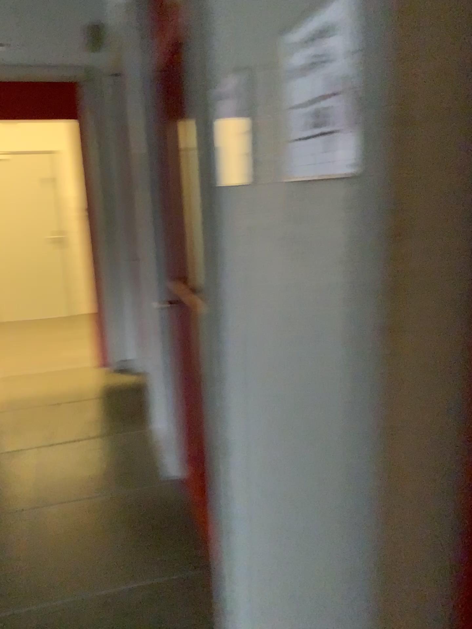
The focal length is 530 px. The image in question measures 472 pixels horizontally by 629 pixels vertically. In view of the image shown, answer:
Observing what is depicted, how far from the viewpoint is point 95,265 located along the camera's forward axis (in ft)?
14.3

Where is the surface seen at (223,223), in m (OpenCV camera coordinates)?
(-0.02, -0.17, 1.05)

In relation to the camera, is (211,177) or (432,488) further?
(211,177)

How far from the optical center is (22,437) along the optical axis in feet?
11.0

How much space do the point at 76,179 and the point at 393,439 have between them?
4135mm

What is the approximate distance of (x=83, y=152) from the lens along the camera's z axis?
422cm

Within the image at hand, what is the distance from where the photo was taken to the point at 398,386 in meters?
0.65

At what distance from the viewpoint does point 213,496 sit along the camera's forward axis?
135 centimetres

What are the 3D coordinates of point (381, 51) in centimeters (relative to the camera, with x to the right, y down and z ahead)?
(17, -30, 61)

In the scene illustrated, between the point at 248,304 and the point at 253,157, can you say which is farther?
the point at 248,304

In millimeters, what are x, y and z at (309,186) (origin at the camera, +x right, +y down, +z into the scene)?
(100, -162, 702)

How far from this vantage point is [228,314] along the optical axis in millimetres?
1075

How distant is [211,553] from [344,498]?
0.94m

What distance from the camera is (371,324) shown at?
0.67 metres

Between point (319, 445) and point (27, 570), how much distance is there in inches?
75.1

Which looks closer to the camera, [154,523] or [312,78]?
[312,78]

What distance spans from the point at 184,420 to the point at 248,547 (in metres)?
0.52

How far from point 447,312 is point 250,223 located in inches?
16.6

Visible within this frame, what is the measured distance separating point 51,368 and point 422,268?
4436 mm

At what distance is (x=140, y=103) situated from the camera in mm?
2186

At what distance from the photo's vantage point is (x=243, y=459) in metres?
1.08

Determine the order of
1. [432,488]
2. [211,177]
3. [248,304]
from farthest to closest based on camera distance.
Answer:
[211,177], [248,304], [432,488]

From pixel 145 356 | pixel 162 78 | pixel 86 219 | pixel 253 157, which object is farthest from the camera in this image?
pixel 86 219
